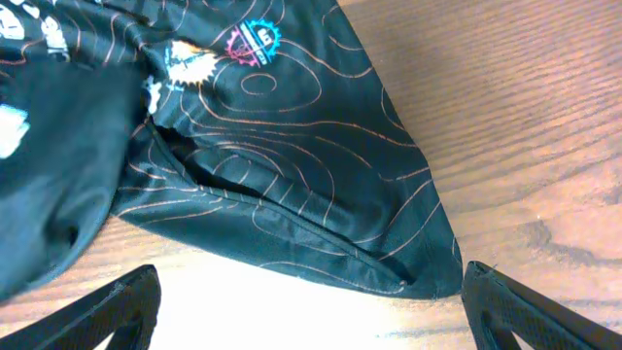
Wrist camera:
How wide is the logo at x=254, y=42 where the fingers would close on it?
3.6 centimeters.
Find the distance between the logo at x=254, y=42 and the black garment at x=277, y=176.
10.1 centimeters.
